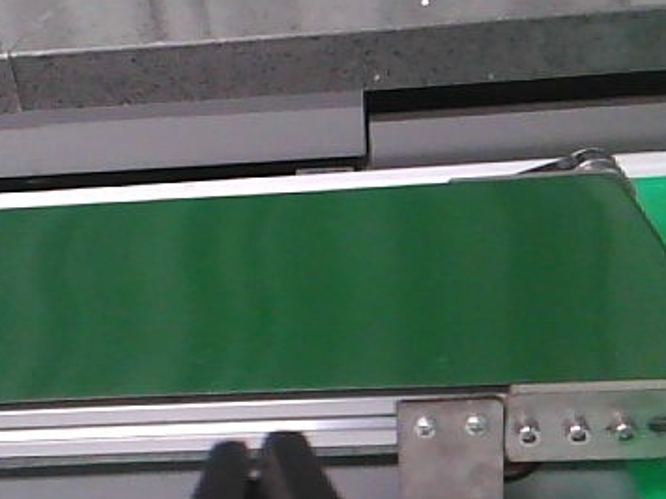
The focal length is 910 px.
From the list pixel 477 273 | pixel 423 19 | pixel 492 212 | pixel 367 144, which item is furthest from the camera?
pixel 367 144

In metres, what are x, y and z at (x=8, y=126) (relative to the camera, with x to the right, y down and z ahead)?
(-0.214, -0.082, 0.593)

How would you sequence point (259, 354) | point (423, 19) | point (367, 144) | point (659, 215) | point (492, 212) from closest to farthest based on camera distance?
point (259, 354)
point (492, 212)
point (659, 215)
point (423, 19)
point (367, 144)

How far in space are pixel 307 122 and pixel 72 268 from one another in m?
0.253

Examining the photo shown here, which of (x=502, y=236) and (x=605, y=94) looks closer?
(x=502, y=236)

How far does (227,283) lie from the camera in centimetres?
36.2

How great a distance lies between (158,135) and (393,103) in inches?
6.13

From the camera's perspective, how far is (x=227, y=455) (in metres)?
0.106

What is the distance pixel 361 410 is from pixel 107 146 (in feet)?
1.189

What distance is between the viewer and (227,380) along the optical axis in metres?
0.308

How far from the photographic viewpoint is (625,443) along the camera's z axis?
0.965 feet

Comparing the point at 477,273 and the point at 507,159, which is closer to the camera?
the point at 477,273

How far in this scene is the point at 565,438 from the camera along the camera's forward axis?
11.69 inches

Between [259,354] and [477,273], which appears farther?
[477,273]

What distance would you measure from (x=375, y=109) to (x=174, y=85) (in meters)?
0.129

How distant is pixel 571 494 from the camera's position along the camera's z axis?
35.1cm

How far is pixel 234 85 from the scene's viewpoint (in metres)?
0.573

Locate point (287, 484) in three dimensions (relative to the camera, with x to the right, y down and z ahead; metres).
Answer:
(-0.005, 0.025, 0.098)

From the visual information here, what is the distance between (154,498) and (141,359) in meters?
0.079

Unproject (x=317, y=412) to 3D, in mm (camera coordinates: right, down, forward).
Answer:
(-5, 54, 302)

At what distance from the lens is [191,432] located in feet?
1.010

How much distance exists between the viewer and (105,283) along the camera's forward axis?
0.368 m

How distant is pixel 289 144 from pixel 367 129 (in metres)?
0.052
